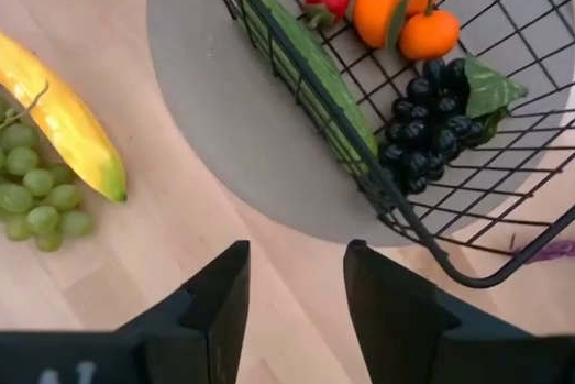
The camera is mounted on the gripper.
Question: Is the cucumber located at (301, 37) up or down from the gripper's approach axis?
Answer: up

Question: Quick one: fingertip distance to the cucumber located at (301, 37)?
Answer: 19.2 centimeters

